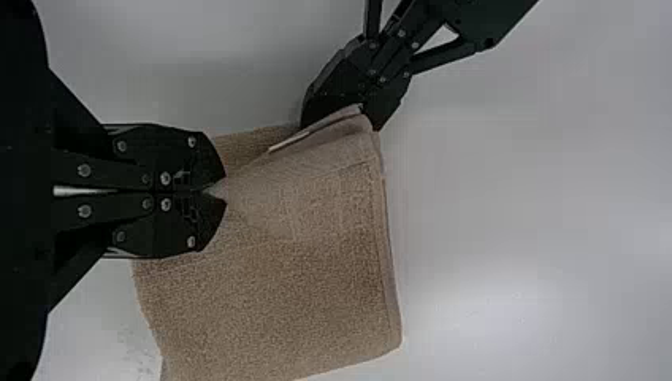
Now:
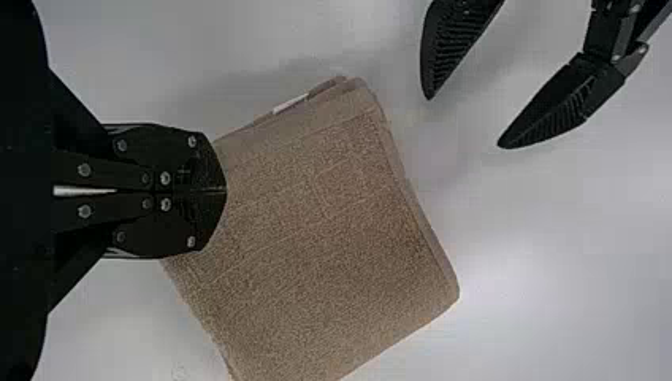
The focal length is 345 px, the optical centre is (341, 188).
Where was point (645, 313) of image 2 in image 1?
[617, 365]
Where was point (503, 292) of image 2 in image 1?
[463, 316]
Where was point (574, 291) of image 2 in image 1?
[541, 328]
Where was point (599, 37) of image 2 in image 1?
moved
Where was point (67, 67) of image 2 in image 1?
[59, 32]
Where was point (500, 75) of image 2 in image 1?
[490, 98]
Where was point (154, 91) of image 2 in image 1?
[139, 66]
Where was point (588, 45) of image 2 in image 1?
moved
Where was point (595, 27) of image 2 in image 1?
moved
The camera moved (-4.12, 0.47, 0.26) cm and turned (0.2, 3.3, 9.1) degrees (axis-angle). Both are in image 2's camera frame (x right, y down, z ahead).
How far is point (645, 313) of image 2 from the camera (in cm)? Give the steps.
Match in image 1: (617, 365)
Lens distortion: small
With the camera's turn undone = (617, 365) rotated by (-0.2, -3.3, -9.1) degrees = (609, 316)
Shift in x = 609 - 645 = -36 px
Pixels from centre = 609 - 341 = 268 px
Depth = (focal length * move right - pixels from centre * move ahead) / shift = (345 * (-4.12) - 268 * 0.26) / (-36) = (-1421.4 - 69.68) / (-36) = -1491.08 / (-36) = 41.4 cm
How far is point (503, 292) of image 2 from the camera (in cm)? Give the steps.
Match in image 1: (463, 316)
Lens distortion: small
With the camera's turn undone = (463, 316) rotated by (-0.2, -3.3, -9.1) degrees = (460, 296)
Shift in x = 460 - 503 = -43 px
Pixels from centre = 460 - 341 = 119 px
Depth = (focal length * move right - pixels from centre * move ahead) / shift = (345 * (-4.12) - 119 * 0.26) / (-43) = (-1421.4 - 30.94) / (-43) = -1452.34 / (-43) = 33.8 cm
